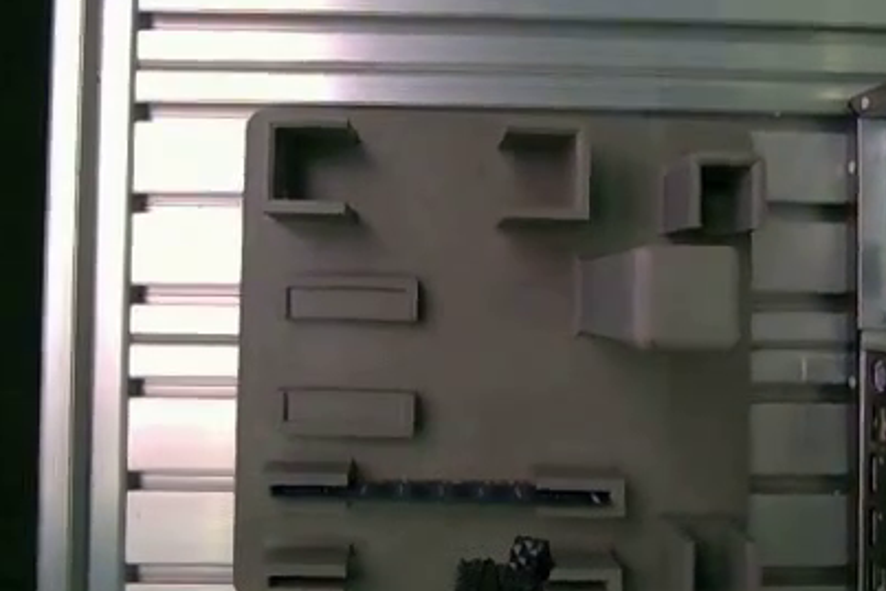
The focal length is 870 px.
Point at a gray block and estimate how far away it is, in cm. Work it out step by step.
Pixel: (647, 295)
Edges: (658, 247), (658, 348)
Size in pixels = 348 − 247 = 101 px
True size ≈ 2.7 cm
Distance from the camera = focal length × true size / size in pixels = 870 × 2.7 / 101 = 23.3 cm
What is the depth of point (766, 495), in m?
0.377
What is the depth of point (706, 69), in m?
0.382
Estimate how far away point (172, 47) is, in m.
0.378
